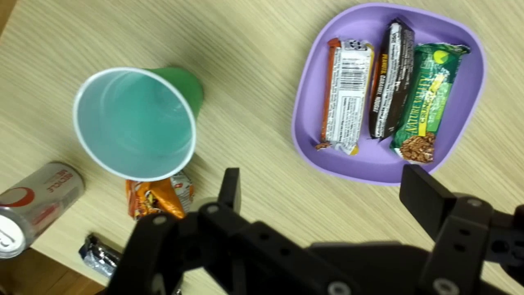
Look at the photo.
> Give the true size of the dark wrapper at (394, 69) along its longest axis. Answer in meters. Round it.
My estimate is 0.12 meters.
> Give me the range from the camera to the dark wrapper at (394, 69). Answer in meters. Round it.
Somewhere near 0.30 meters.
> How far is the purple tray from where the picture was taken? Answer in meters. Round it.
Looks like 0.36 meters.
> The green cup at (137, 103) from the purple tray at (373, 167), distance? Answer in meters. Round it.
About 0.28 meters apart.
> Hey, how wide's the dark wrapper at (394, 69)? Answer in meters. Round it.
Best guess: 0.03 meters.
